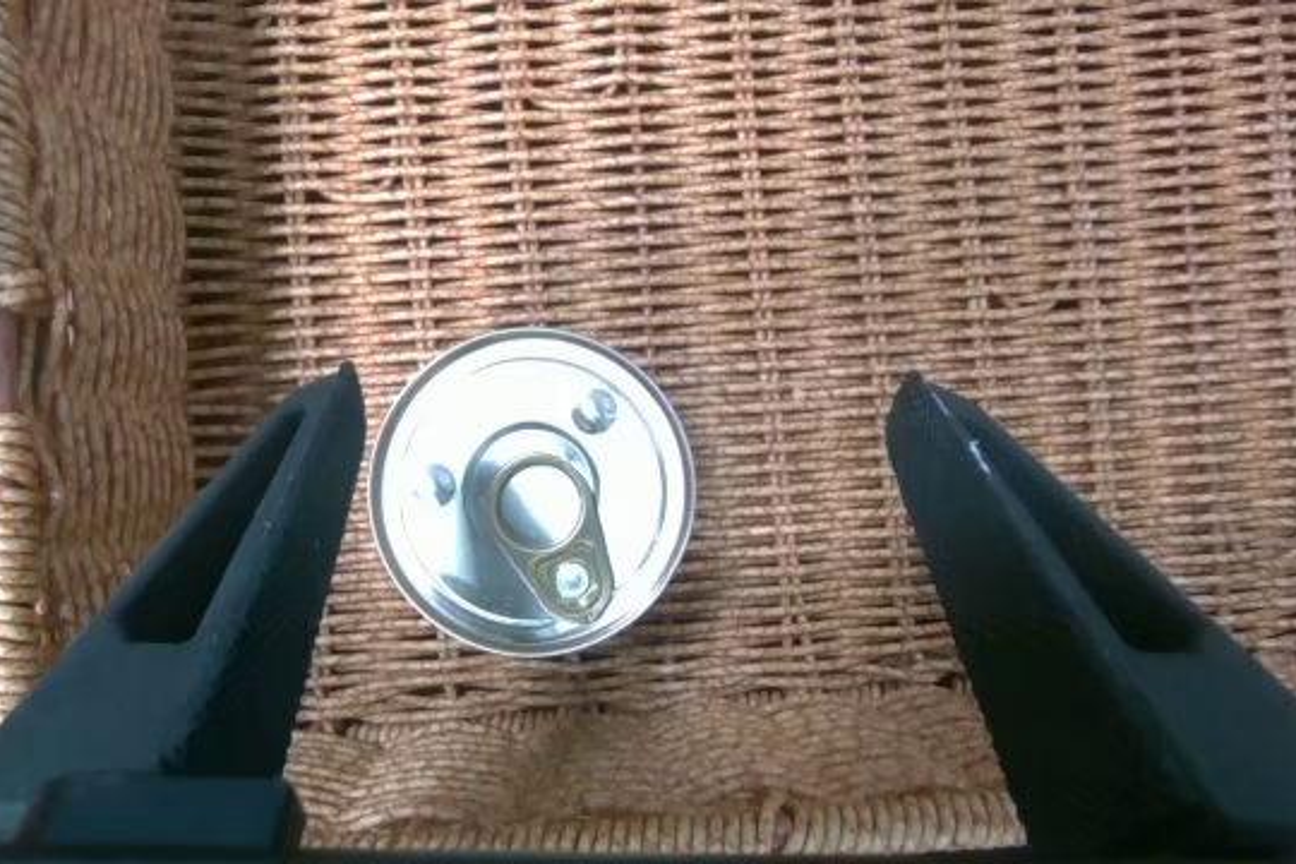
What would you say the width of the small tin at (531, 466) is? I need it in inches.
2.5 inches
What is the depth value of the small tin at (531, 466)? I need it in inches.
6.0 inches
